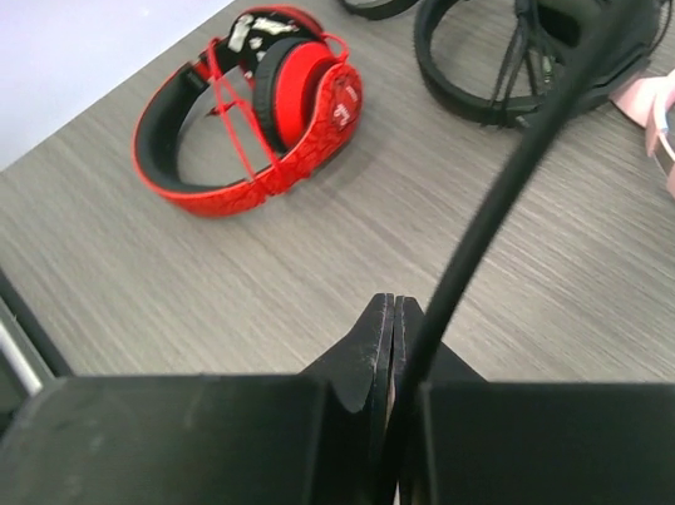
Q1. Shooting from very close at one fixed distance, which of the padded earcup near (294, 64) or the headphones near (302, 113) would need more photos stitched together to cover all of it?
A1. The headphones.

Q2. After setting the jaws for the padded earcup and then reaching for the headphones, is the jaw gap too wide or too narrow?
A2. Too narrow.

